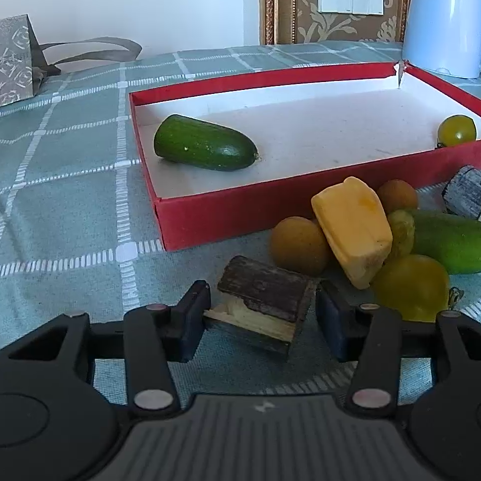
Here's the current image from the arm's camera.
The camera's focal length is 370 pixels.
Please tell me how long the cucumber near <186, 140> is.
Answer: about 7.4 cm
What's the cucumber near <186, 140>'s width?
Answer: about 3.1 cm
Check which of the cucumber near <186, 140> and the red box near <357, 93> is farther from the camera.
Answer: the red box
